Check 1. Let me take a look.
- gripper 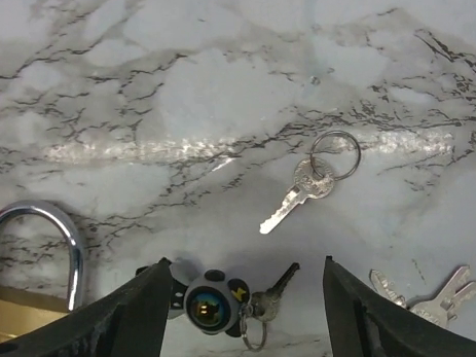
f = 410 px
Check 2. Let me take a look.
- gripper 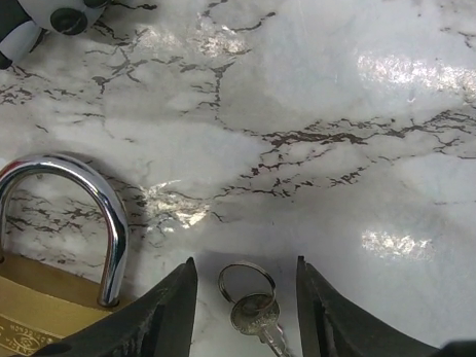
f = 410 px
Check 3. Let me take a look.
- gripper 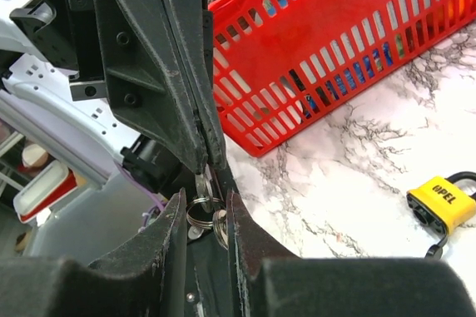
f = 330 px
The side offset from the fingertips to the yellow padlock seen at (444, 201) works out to twenty-one centimetres right.
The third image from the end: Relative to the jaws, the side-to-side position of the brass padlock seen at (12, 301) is twelve centimetres left.
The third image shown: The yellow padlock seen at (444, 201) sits thirty centimetres from the camera.
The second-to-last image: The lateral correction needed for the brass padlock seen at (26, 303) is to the left.
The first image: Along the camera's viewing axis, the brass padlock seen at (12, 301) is twenty centimetres out.
